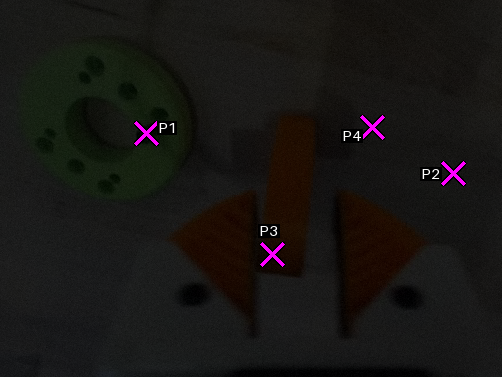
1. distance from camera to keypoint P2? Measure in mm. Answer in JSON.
{"value_mm": 237}
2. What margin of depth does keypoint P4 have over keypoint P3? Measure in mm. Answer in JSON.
{"value_mm": 49}
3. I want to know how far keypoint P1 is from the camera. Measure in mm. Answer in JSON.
{"value_mm": 219}
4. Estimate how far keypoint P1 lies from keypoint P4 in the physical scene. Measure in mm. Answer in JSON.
{"value_mm": 120}
